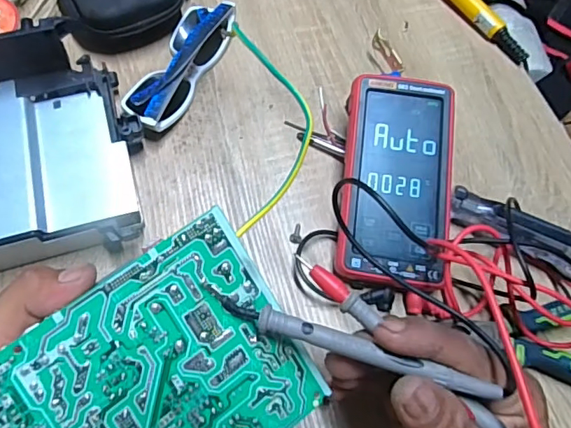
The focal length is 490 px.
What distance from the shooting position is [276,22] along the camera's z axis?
1.474ft

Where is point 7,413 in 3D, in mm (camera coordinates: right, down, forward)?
(-121, 84, 219)

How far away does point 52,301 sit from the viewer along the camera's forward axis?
0.23 meters

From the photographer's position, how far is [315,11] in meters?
0.46

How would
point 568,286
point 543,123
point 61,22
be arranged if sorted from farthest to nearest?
point 543,123, point 568,286, point 61,22

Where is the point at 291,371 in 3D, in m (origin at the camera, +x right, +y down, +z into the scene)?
(0.001, 0.077, 0.272)

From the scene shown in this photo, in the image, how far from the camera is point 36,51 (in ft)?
1.03

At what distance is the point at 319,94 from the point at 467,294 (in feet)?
0.63

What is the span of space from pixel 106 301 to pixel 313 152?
222 millimetres

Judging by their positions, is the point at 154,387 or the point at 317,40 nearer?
the point at 154,387

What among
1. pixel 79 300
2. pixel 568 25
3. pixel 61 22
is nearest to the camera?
pixel 79 300

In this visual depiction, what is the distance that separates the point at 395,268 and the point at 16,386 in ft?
0.77

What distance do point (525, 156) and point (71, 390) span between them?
1.237 ft

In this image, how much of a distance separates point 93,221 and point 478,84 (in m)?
0.35

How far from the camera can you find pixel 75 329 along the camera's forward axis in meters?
0.23

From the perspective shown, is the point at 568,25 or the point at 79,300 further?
the point at 568,25

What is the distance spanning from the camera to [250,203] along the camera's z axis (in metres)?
0.38

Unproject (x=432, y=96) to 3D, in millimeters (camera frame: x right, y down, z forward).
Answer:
(106, -89, 368)

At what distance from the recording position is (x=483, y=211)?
1.247 ft

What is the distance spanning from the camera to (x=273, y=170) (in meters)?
0.39

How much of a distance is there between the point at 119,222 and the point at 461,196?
246 millimetres

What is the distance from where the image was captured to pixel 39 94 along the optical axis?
0.34m

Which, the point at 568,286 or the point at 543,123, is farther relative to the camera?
the point at 543,123
